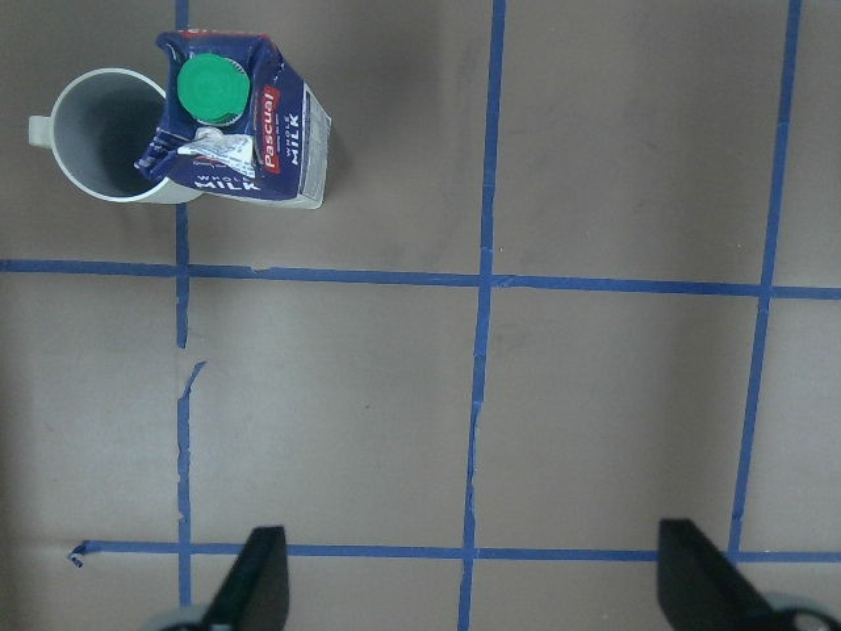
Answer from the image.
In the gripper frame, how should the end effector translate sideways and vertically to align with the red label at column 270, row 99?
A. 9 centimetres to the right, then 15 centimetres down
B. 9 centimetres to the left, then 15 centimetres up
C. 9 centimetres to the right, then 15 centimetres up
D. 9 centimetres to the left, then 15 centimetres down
B. 9 centimetres to the left, then 15 centimetres up
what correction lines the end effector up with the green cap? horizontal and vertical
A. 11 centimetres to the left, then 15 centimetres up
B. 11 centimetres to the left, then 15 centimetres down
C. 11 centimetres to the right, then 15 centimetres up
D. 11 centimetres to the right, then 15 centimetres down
A. 11 centimetres to the left, then 15 centimetres up
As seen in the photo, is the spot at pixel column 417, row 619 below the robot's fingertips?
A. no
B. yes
B. yes
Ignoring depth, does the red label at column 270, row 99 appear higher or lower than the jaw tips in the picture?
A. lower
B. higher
B. higher
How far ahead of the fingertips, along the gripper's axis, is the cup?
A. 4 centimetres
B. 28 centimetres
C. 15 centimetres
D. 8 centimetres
B. 28 centimetres
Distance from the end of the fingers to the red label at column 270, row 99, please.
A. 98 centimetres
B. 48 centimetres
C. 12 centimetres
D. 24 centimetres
D. 24 centimetres
